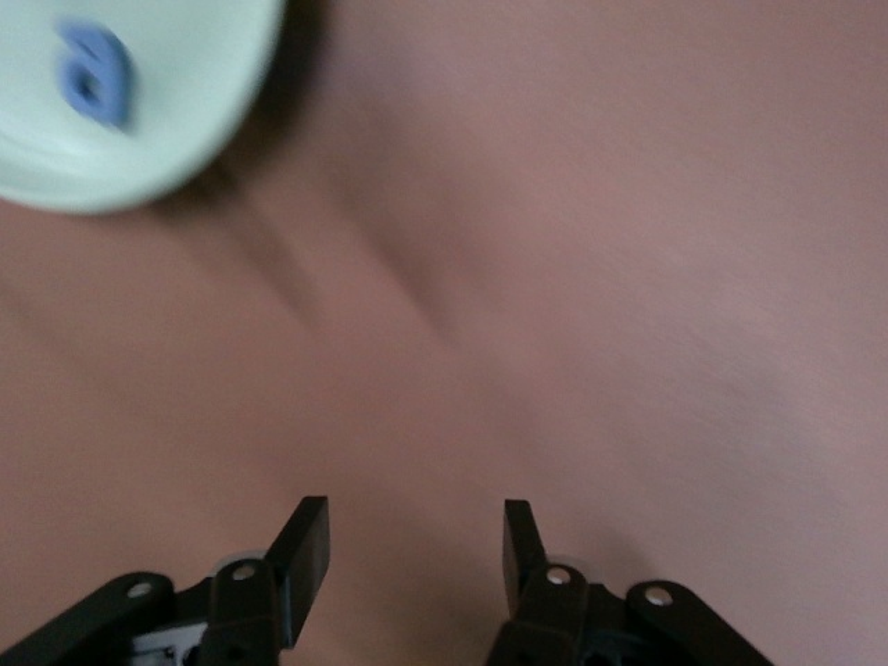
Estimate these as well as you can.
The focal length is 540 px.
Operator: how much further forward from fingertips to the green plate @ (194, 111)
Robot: Around 5 cm
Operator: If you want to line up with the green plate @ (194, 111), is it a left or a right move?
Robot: Left
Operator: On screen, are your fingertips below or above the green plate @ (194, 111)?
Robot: Below
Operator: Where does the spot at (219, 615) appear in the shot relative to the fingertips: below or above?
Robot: Below
